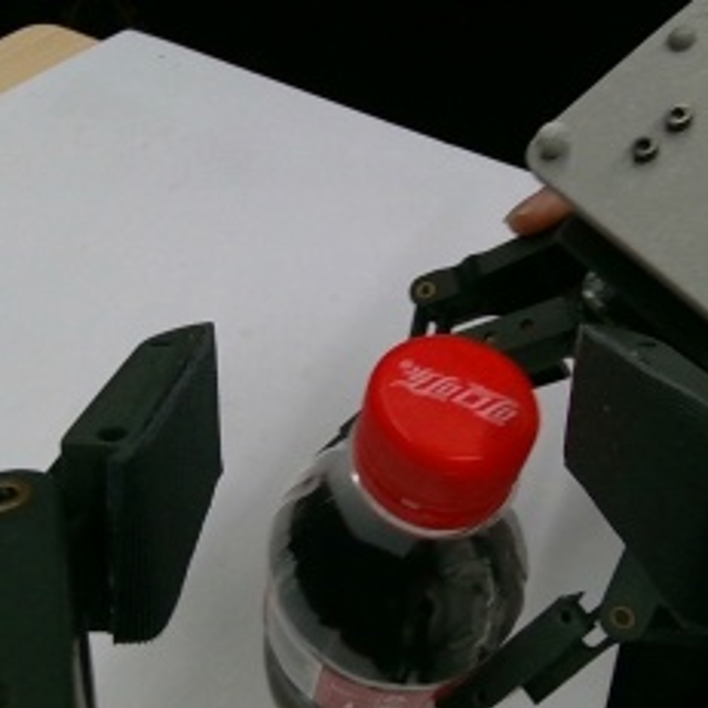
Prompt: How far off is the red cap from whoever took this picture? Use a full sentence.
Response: The distance from the camera to the red cap comes out to 0.107 metres.

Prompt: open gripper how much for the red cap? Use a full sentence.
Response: The real width of the red cap is roughly 0.028 metres.

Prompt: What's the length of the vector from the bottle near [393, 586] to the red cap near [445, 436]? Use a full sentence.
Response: The Euclidean distance from the bottle near [393, 586] to the red cap near [445, 436] measures 0.041 metres.

